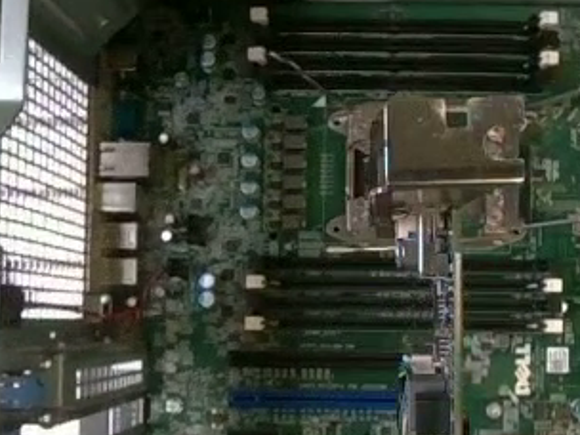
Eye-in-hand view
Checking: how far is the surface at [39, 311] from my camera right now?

Around 305 millimetres.

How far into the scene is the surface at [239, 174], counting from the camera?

Looks like 398 millimetres.

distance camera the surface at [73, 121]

353 millimetres or so.

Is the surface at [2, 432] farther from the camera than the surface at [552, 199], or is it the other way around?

The surface at [552, 199], it's more distant.

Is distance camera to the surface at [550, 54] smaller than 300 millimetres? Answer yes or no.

no

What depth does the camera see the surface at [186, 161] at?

Roughly 403 millimetres.

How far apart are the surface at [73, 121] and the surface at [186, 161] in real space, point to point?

About 68 millimetres apart.

